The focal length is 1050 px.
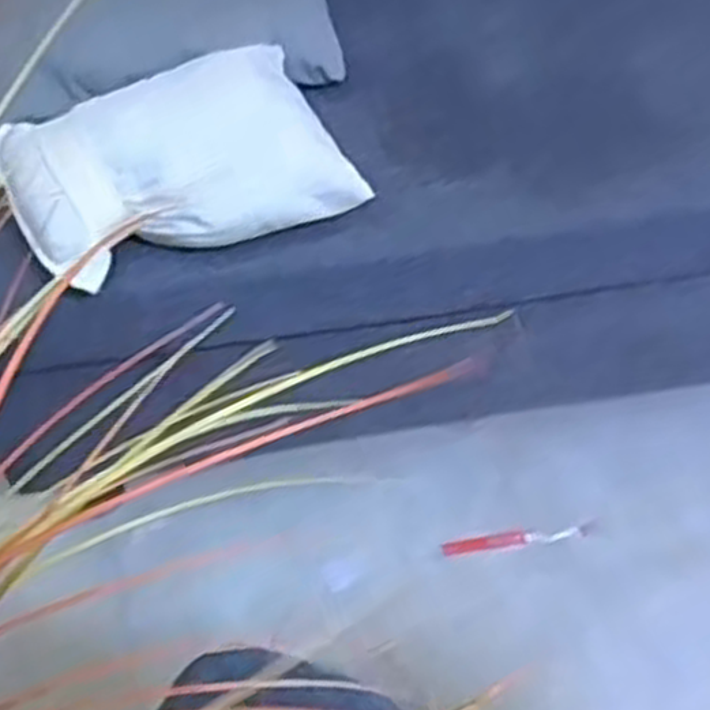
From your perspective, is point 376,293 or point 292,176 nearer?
point 292,176

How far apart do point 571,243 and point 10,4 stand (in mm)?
587

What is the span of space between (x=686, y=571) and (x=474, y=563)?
230mm

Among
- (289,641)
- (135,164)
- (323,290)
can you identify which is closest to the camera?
(135,164)

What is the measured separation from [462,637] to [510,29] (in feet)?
2.12

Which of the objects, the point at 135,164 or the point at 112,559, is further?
the point at 112,559

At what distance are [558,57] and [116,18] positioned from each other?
0.46 m

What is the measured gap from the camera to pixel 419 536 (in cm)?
117.5

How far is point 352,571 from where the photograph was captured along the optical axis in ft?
3.75

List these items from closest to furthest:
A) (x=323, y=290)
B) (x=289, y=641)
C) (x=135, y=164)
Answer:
(x=135, y=164), (x=323, y=290), (x=289, y=641)

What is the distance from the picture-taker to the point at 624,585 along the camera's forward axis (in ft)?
3.77

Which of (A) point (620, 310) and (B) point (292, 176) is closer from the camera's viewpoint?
(B) point (292, 176)

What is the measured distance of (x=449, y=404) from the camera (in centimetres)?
115.8

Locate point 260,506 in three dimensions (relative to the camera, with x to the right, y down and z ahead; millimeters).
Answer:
(-99, 159, 1117)

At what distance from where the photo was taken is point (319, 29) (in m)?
1.00

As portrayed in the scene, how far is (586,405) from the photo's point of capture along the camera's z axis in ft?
3.85

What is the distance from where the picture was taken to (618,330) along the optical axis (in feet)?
3.77

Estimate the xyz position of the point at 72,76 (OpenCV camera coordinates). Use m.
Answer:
(-0.265, -0.262, 0.983)

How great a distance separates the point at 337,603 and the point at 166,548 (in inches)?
7.51

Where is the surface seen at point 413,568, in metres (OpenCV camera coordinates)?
(0.065, 0.235, 1.169)

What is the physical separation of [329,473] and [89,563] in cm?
26.3

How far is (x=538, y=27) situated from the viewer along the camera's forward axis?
112.7 cm

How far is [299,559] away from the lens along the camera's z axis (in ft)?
3.69
